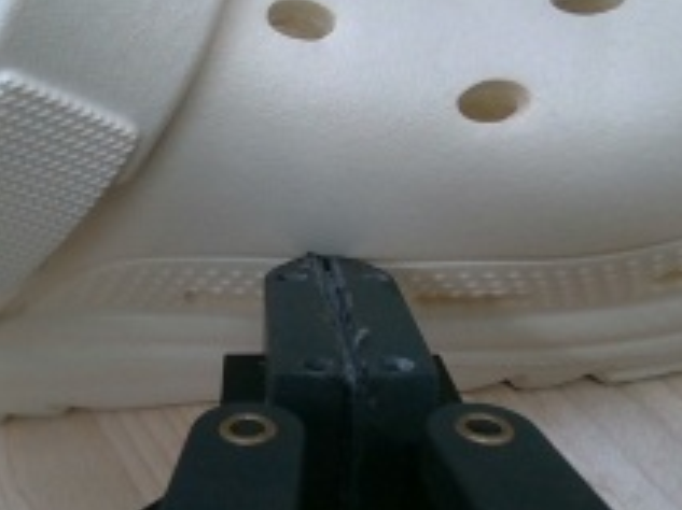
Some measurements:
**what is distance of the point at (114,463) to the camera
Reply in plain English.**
From the lens, the point at (114,463) is about 14.1 cm away.

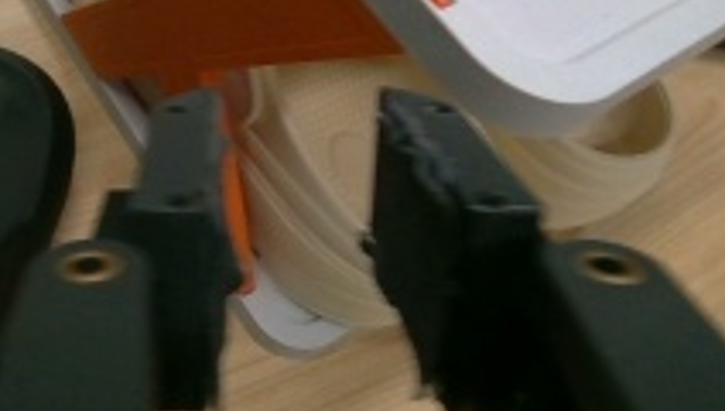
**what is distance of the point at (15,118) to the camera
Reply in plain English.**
From the lens, the point at (15,118) is about 25.8 cm away.

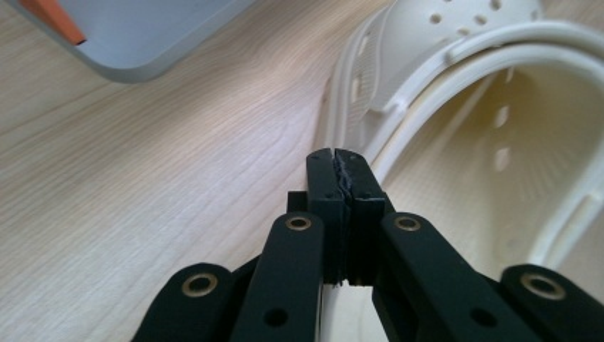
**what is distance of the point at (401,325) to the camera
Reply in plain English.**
From the lens, the point at (401,325) is about 6.5 cm away.

